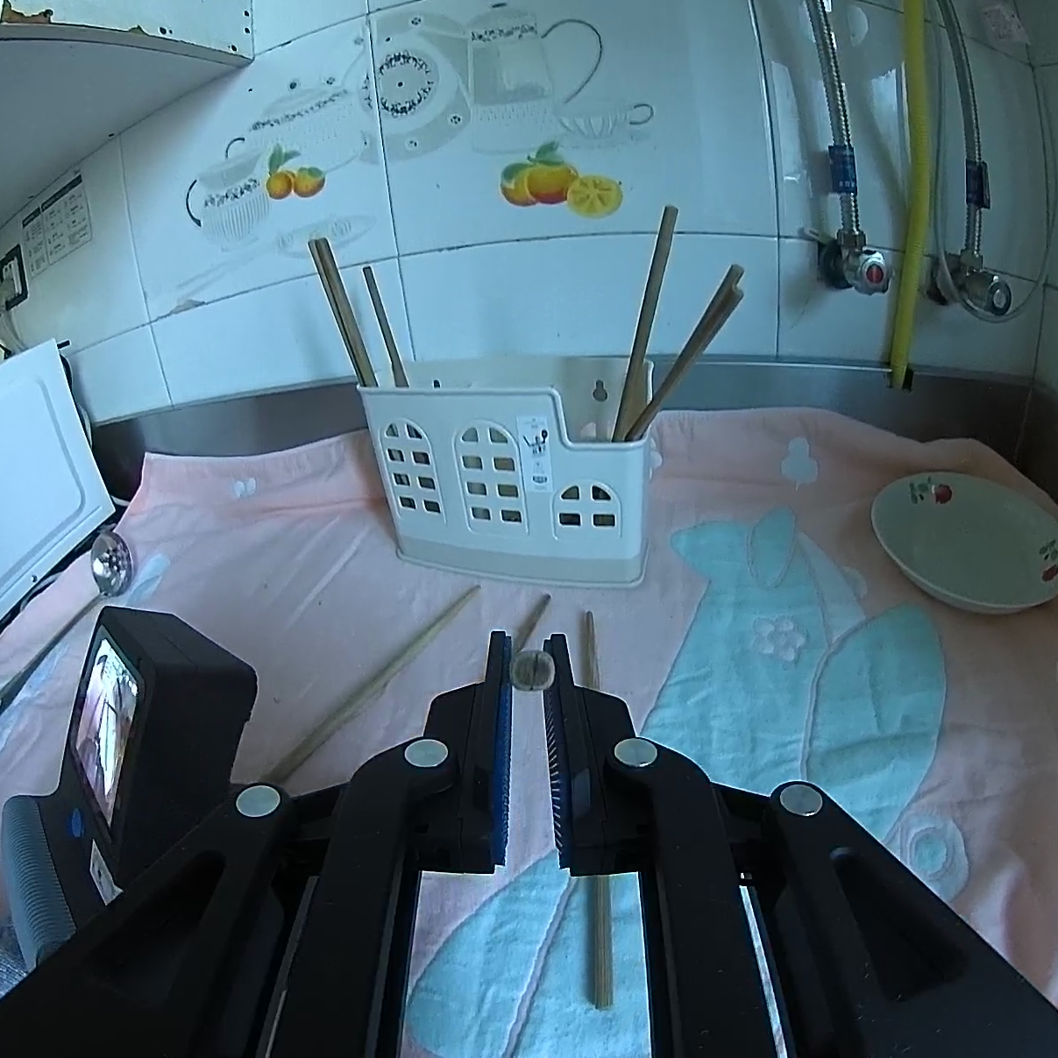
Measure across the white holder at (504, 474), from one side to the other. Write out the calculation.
Real size ≈ 15.7 cm
Edge pixels: (504, 358), (504, 578)
Size in the image = 578 − 358 = 220 px
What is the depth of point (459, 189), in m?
0.395
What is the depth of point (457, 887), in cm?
19.5
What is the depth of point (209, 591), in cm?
40.2
